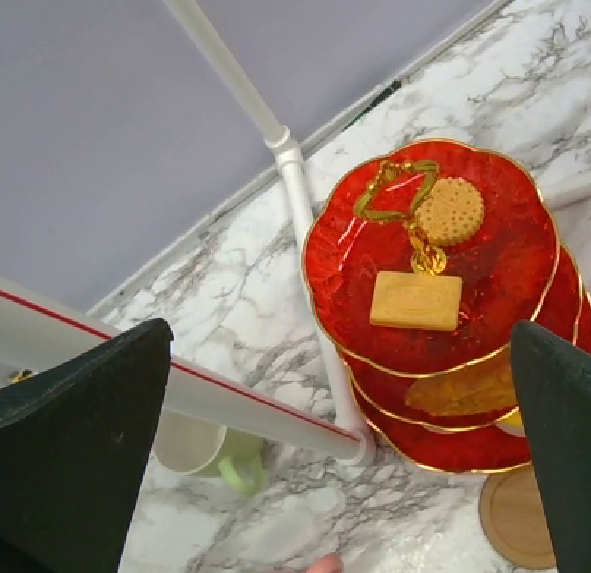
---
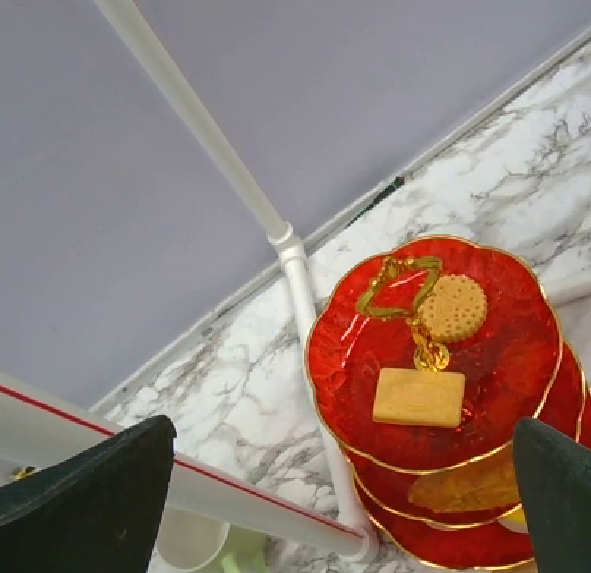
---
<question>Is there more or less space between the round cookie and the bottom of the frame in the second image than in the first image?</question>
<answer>less</answer>
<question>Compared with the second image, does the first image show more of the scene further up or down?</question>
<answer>down</answer>
